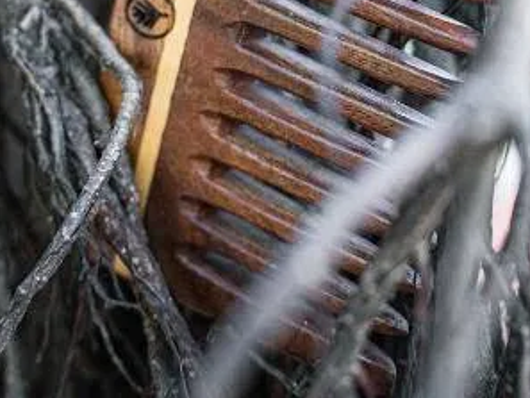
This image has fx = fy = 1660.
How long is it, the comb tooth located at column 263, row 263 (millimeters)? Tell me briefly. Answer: Measured end to end, the comb tooth located at column 263, row 263 is approximately 48 mm.
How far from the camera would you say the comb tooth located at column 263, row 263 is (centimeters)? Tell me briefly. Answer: Measured from the camera, the comb tooth located at column 263, row 263 is 30.9 cm away.
